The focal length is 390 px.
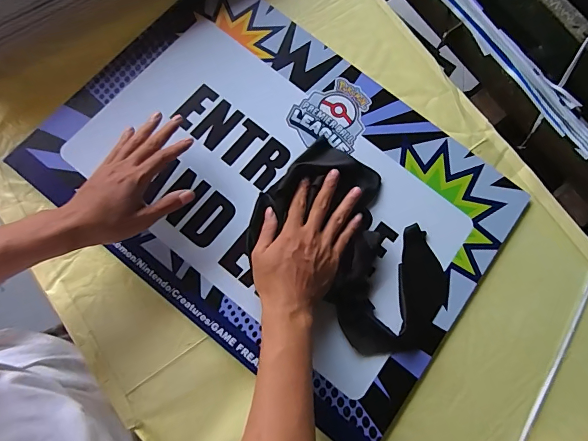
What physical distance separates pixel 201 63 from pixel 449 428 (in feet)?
1.923

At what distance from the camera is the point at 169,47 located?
55.8cm

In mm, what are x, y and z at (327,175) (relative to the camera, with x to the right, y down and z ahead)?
(45, -61, 509)

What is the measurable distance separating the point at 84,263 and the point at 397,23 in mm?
573

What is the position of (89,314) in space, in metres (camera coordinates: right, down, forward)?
(-0.249, 0.112, 0.498)

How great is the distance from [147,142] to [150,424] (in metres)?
0.332

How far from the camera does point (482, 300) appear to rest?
51.9 cm

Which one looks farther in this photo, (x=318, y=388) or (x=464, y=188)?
(x=464, y=188)

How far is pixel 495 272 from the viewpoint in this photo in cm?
52.6

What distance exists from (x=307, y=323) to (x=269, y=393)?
0.266 feet

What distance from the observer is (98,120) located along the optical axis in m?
0.531

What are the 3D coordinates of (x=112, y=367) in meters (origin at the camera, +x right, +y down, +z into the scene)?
(-0.214, 0.171, 0.489)

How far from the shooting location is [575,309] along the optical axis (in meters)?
0.521

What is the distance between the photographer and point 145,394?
487mm

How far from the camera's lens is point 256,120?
54.3 cm

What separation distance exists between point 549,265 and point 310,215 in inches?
13.28

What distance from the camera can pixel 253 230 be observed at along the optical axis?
0.516 metres

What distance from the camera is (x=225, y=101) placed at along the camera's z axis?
54.3 centimetres

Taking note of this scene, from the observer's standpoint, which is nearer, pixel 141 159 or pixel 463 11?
pixel 141 159

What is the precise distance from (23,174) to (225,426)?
0.409m

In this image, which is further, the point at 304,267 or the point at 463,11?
the point at 463,11
